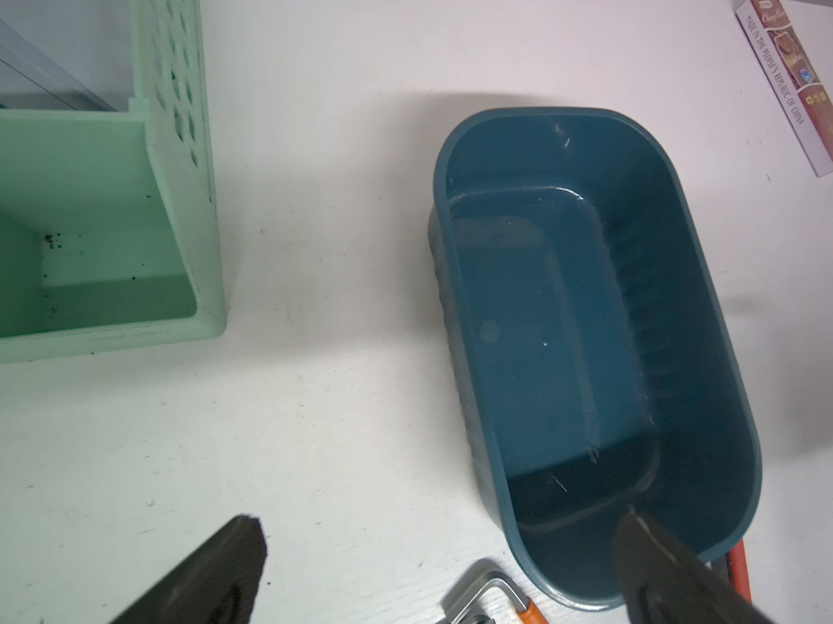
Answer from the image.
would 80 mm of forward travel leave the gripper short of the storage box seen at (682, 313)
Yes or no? Yes.
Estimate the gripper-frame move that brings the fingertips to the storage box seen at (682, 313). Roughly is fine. 16 cm to the right, 2 cm down, 16 cm forward.
